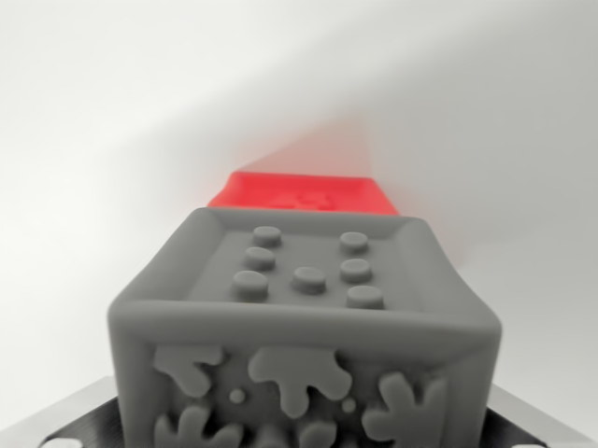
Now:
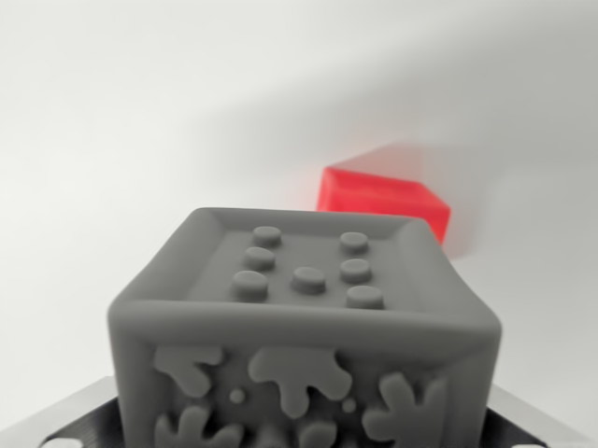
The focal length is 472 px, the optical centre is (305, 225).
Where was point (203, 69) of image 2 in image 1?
[32, 51]
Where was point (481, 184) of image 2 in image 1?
[458, 169]
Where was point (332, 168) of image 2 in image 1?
[242, 171]
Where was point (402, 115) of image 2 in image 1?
[329, 83]
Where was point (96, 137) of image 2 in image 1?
out of view
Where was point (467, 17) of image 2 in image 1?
out of view
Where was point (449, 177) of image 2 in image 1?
[411, 165]
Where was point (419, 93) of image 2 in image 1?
[349, 49]
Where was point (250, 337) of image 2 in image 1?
moved
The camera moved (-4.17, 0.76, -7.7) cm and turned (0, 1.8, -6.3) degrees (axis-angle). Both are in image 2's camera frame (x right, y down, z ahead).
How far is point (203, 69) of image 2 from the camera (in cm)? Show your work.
Same point in image 1: (32, 51)
Lens distortion: small
With the camera's turn undone = (32, 51) rotated by (0, -1.8, 6.3) degrees = (33, 18)
Disparity in x = 33 - 203 = -170 px
Pixels from centre = 33 - 305 = -272 px
Depth = (focal length * move right - pixels from centre * move ahead) / disparity = (472 * (-4.17) - (-272) * (-7.7)) / (-170) = (-1968.24 - 2094.4) / (-170) = -4062.64 / (-170) = 23.9 cm
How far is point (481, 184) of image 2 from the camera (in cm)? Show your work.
Same point in image 1: (458, 169)
Lens distortion: small
With the camera's turn undone = (458, 169) rotated by (0, -1.8, 6.3) degrees = (447, 186)
Disparity in x = 447 - 481 = -34 px
Pixels from centre = 447 - 305 = 142 px
Depth = (focal length * move right - pixels from centre * move ahead) / disparity = (472 * (-4.17) - 142 * (-7.7)) / (-34) = (-1968.24 - (-1093.4)) / (-34) = -874.84 / (-34) = 25.7 cm
